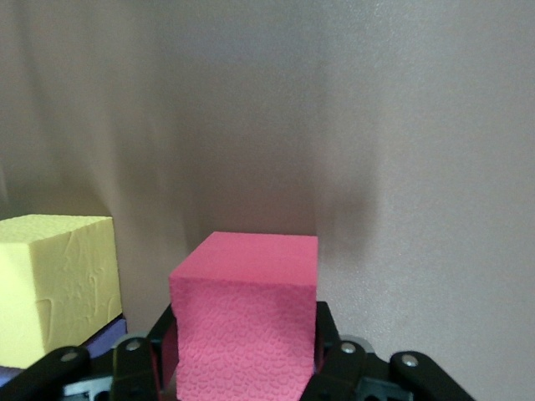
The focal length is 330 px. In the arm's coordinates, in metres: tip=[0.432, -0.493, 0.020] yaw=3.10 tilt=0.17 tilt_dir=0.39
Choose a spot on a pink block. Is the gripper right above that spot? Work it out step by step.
Pink block: at (244, 288)
Spot straight below the gripper: (249, 326)
Error right in the picture ≈ 0.006 m
Error up in the picture ≈ 0.035 m
Picture right, in the arm's axes = (cos(yaw), sin(yaw)) = (cos(3.10), sin(3.10)) = (-0.999, 0.042)
Picture up, in the arm's axes = (-sin(yaw), cos(yaw)) = (-0.042, -0.999)
Move = error right · picture right + error up · picture up = 0.006 · (-0.999, 0.042) + 0.035 · (-0.042, -0.999) = (-0.007, -0.035) m
Target = tip + move = (0.432, -0.493) + (-0.007, -0.035) = (0.425, -0.528) m
Length of the move = √((-0.007)² + (-0.035)²) = 0.036 m
Lined up (within 0.02 m)? 0.036 ≥ 0.02, so no
